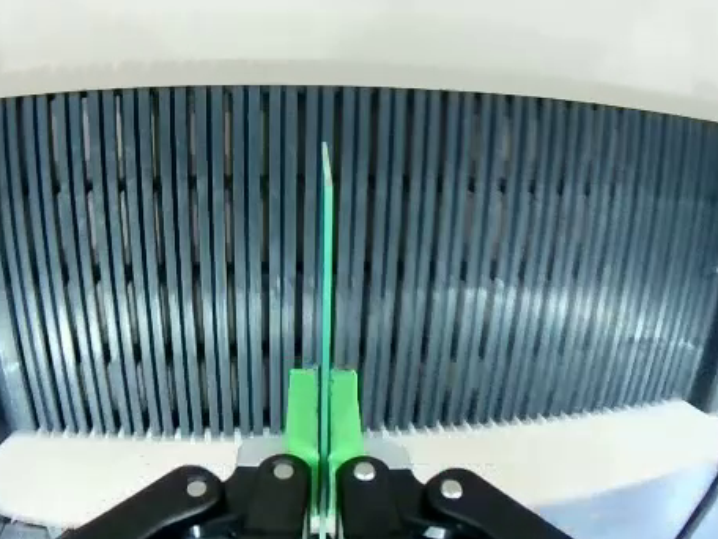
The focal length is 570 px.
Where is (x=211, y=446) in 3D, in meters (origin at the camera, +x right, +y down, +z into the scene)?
(-0.081, 0.100, 0.297)

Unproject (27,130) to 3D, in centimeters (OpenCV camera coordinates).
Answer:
(-14.5, -6.1, 21.3)

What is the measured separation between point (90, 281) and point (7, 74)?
0.111 m

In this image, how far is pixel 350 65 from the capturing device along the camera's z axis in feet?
0.822

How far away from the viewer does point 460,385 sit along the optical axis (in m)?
0.293

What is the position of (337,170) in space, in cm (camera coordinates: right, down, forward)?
(-0.9, -4.3, 24.5)

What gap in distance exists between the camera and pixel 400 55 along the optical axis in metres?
0.253

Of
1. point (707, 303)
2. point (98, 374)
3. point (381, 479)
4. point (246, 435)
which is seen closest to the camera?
point (381, 479)

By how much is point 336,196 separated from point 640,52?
0.189 meters

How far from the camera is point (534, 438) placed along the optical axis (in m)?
0.341

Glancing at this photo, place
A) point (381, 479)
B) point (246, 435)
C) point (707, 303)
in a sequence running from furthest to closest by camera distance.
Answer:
point (707, 303), point (246, 435), point (381, 479)

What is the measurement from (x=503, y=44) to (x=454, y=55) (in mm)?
27

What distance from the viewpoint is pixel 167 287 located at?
0.248 metres

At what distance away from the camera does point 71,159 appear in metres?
0.223

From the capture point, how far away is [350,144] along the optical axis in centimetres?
24.0

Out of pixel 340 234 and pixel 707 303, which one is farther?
pixel 707 303

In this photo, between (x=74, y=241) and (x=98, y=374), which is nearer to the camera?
(x=74, y=241)

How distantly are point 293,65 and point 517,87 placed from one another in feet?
0.367

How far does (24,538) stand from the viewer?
117.2 centimetres

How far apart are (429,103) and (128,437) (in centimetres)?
22.7

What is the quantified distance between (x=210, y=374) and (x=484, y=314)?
140mm

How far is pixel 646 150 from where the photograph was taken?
26.6cm
